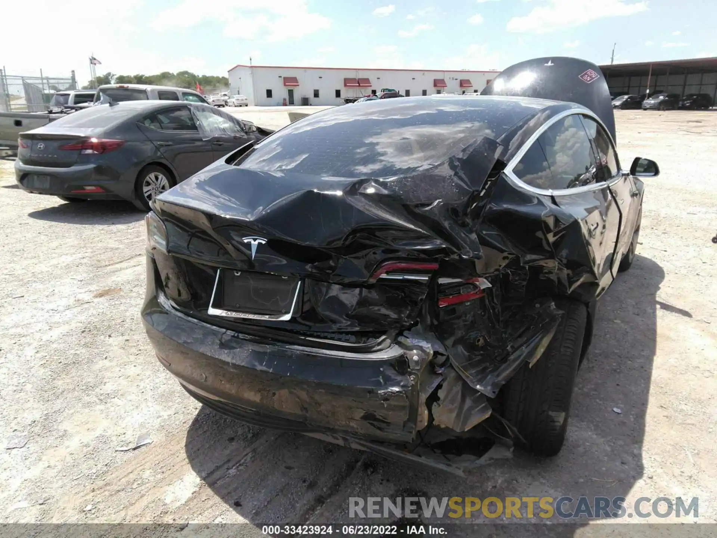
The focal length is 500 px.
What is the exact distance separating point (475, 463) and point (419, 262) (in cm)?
94

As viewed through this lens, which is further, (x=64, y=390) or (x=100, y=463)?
(x=64, y=390)

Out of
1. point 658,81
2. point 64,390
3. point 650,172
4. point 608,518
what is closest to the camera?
point 608,518

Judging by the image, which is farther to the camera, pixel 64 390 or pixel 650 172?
pixel 650 172

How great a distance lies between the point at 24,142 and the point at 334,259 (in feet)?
22.9

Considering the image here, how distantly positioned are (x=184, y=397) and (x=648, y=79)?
5200cm

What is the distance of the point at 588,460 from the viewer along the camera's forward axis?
2523 millimetres

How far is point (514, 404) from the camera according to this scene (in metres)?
2.42

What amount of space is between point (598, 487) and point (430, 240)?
4.86 feet

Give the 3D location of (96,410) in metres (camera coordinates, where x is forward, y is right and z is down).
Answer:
(2.91, -1.52, 0.82)

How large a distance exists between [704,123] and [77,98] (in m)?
27.4

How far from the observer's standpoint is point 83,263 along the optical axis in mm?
5121

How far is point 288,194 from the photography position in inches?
83.8

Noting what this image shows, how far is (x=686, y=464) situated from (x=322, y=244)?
214 cm

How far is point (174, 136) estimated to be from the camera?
7383 millimetres

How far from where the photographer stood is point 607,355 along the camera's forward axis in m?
3.50

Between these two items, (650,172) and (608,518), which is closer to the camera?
(608,518)

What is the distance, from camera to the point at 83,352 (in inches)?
138

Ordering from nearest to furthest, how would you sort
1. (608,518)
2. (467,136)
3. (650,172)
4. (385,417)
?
1. (385,417)
2. (608,518)
3. (467,136)
4. (650,172)

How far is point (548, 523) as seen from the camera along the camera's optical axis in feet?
7.11

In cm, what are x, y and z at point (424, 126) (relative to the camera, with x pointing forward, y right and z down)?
(282, 37, -80)

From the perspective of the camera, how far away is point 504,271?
2195 mm

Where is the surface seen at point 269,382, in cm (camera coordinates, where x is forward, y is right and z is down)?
(200, -36, 45)
